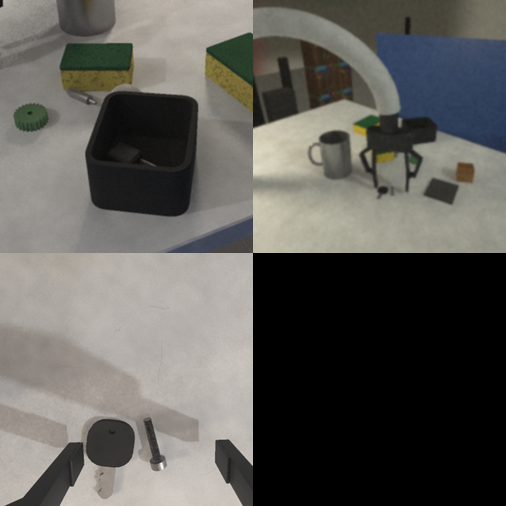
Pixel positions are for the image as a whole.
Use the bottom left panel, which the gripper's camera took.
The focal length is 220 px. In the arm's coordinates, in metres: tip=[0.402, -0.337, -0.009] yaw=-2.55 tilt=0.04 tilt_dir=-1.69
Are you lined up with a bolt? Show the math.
Bolt: at (157, 458)
Going straight down, the gripper lands at: (148, 442)
Offset right in the picture: about 0.004 m
Offset up in the picture: about -0.008 m
Picture right, in the arm's axes = (cos(yaw), sin(yaw)) = (cos(-2.55), sin(-2.55)) = (-0.830, -0.558)
Picture up, in the arm's axes = (-sin(yaw), cos(yaw)) = (0.558, -0.830)
Move = offset right * picture right + offset up * picture up = 0.004 * (-0.830, -0.558) + (-0.008) * (0.558, -0.830) = (-0.008, 0.004) m
New position = tip + move = (0.402, -0.337) + (-0.008, 0.004) = (0.394, -0.333) m
Distance to move = sqrt((-0.008)^2 + 0.004^2) = 0.009 m
Lined up (within 0.02 m)? 0.009 < 0.02, so yes
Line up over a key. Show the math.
Key: at (109, 450)
Going straight down, the gripper lands at: (148, 442)
Offset right in the picture: about -0.023 m
Offset up in the picture: about -0.002 m
Picture right, in the arm's axes = (cos(yaw), sin(yaw)) = (cos(-2.55), sin(-2.55)) = (-0.830, -0.558)
Picture up, in the arm's axes = (-sin(yaw), cos(yaw)) = (0.558, -0.830)
Move = offset right * picture right + offset up * picture up = -0.023 * (-0.830, -0.558) + (-0.002) * (0.558, -0.830) = (0.018, 0.014) m
New position = tip + move = (0.402, -0.337) + (0.018, 0.014) = (0.420, -0.323) m
Distance to move = sqrt(0.018^2 + 0.014^2) = 0.023 m
Lined up before moving (within 0.02 m)? 0.023 >= 0.02, so no
